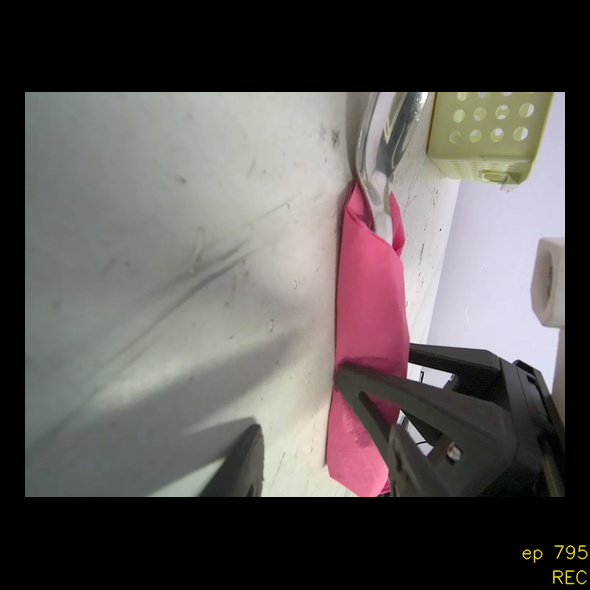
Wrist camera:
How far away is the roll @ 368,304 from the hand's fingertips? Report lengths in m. 0.059 metres
